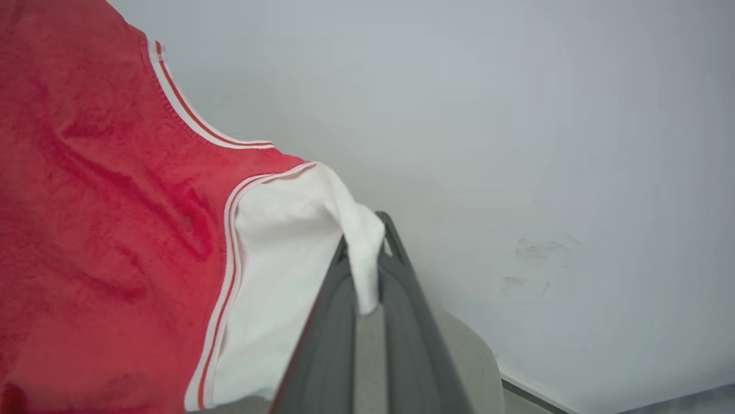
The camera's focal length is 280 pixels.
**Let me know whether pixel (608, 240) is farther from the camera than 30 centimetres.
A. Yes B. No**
A

